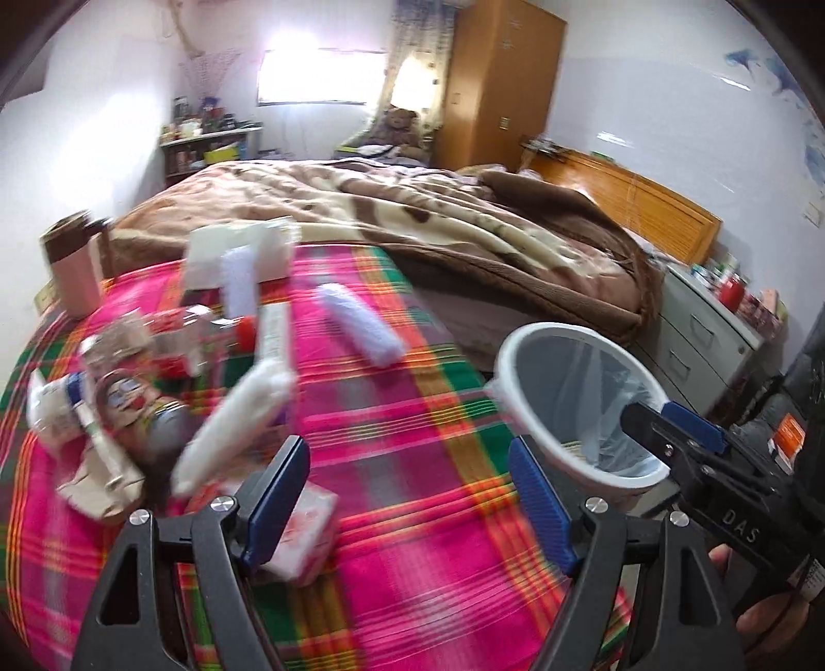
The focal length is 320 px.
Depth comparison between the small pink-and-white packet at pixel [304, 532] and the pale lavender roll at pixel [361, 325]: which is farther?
the pale lavender roll
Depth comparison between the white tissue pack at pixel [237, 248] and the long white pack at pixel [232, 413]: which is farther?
the white tissue pack
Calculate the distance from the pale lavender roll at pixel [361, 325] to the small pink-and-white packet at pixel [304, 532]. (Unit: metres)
0.179 m
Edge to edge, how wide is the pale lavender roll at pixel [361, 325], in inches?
1.3 in
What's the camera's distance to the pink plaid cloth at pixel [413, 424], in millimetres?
238 mm
